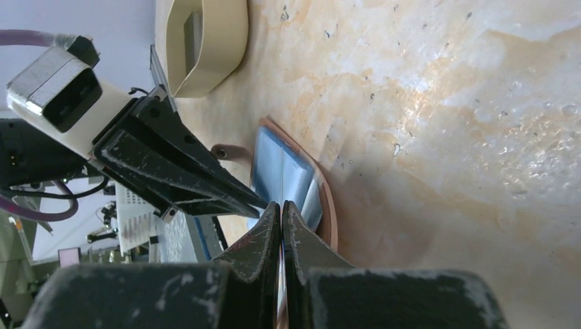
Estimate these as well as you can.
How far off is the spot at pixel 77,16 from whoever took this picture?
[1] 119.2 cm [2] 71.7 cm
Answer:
2
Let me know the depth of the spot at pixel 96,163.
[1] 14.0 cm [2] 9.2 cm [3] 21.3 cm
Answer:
3
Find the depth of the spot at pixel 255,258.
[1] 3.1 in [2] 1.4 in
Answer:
1
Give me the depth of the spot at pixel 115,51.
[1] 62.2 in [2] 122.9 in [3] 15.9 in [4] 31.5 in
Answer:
4
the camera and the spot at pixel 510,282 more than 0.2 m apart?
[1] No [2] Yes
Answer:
1
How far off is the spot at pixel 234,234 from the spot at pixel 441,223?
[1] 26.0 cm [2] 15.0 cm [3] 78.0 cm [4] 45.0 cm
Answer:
1
